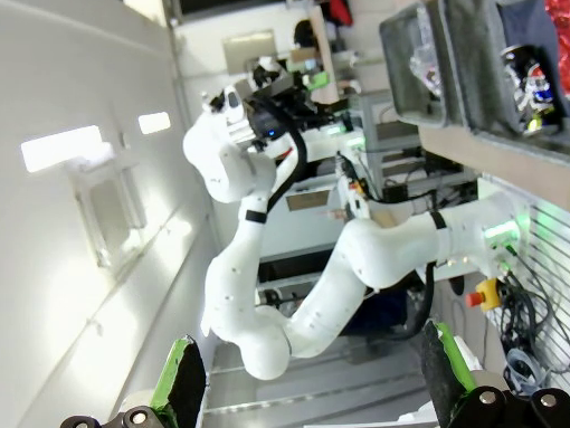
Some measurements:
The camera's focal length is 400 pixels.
**Please compute the straight-line distance between point (65,215) and point (56,170). In m, please. Reply in plain English.**
Roughly 0.29 meters in a straight line.

**In this image, which is closer: point (56,170) or point (363,35)? Reply in plain English.**
The closer one is point (56,170).

**Compare point (252,340) with point (540,68): which one is closer to the camera? Reply in plain English.**
The closer one is point (540,68).

**need distance point (248,21) to point (174,272)
In m, please. Reply in plain English.**
Just about 3.43 meters.

**How far is point (248,21) from where the picture was taken in m? Reply in plain English.**
Point (248,21) sits about 5.12 meters away.

**How far away does point (174,272) sit from the point where this was shot in m? Reply in plain English.**
Roughly 3.96 meters.

**What's the camera depth reading for point (65,215) in m? Reply in plain English.**
Point (65,215) sits about 2.36 meters away.

**What is the direct line distance between point (363,35) and point (540,68) in m? Reply in plain English.**
Just about 4.16 meters.

